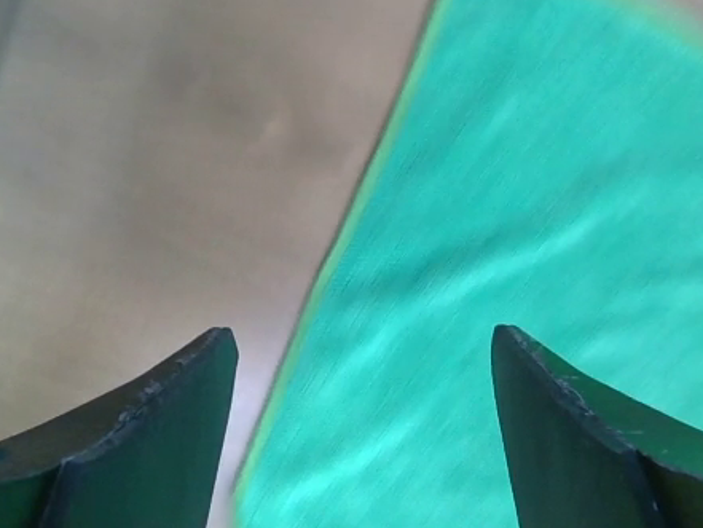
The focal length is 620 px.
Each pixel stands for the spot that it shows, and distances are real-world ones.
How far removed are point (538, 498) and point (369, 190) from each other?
0.176 meters

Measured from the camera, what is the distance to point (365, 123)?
0.259 m

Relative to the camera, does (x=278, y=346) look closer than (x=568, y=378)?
No

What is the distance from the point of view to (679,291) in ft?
0.958

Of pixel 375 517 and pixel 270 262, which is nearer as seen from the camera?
pixel 270 262

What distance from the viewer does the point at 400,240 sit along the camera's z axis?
0.270m

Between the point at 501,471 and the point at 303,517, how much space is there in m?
0.097

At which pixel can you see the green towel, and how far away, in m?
[619, 248], 0.284 m

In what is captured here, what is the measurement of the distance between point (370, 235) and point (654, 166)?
13.4cm

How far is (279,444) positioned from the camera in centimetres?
28.2

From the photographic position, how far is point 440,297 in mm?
278

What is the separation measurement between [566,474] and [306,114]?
0.196 meters

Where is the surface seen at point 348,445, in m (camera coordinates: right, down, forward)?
(-0.002, 0.083, 0.286)

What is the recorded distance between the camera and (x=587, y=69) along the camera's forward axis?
0.267 meters

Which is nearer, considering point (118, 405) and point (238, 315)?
point (118, 405)

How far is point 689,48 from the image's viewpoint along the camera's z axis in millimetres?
271

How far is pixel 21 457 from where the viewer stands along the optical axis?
7.3 centimetres

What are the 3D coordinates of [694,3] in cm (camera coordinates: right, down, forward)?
(15.1, -11.5, 26.7)
